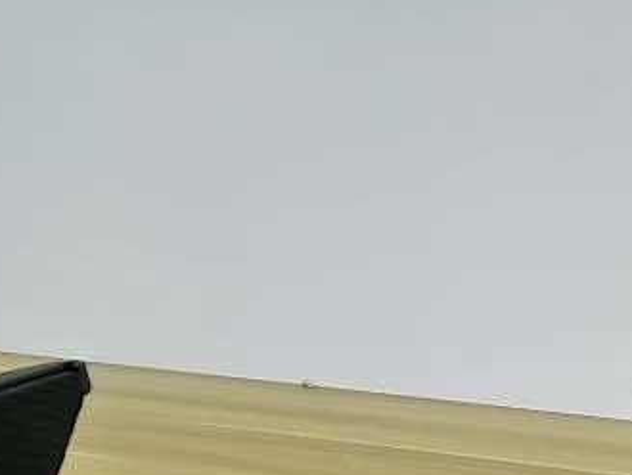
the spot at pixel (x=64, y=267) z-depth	90.5 centimeters
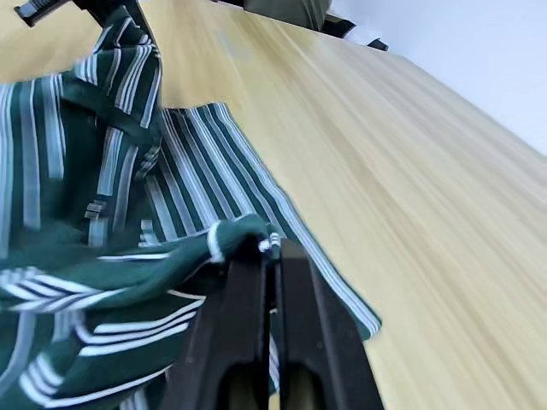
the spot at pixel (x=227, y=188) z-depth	24.6 centimeters
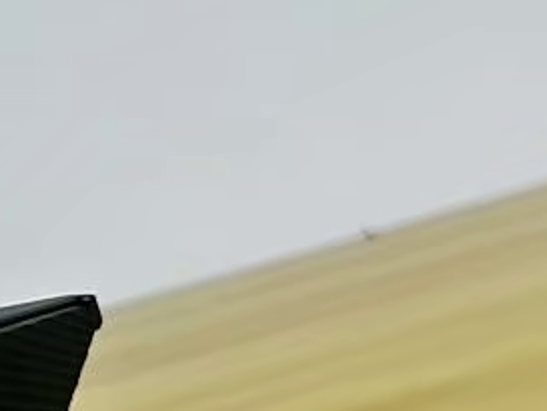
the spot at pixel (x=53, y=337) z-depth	8.7 centimeters
